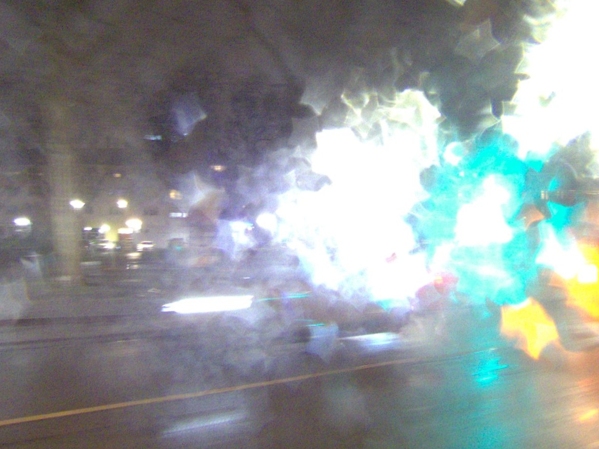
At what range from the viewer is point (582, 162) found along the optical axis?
76.1 meters

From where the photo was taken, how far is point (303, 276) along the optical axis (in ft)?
22.4

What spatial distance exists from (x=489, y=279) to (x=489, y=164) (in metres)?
3.49

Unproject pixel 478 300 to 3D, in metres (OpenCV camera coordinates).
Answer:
(4.43, 1.82, 12.76)

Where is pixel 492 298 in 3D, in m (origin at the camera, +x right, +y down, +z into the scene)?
(5.03, 1.86, 13.41)

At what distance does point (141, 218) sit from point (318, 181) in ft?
212

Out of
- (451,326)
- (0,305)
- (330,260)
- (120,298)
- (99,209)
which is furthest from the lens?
(99,209)

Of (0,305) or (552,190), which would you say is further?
(552,190)

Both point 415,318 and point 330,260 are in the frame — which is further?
point 415,318

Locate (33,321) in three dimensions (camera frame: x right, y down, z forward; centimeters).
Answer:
(-492, 172, 921)

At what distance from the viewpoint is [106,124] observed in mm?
20380

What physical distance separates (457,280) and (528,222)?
840 inches

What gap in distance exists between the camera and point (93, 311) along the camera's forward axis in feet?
34.0

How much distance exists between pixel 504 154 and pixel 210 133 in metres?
48.6

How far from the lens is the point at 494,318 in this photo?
30.6 ft

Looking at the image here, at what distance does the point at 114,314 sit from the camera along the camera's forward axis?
10310 millimetres

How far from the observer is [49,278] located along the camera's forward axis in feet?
47.5

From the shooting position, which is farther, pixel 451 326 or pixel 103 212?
pixel 103 212

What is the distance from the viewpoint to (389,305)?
25.0 ft

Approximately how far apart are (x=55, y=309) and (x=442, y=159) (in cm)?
1219

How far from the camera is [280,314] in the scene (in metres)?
6.65

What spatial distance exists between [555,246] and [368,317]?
32.5 m

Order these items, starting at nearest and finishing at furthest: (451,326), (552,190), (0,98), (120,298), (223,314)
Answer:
(223,314) < (451,326) < (120,298) < (0,98) < (552,190)
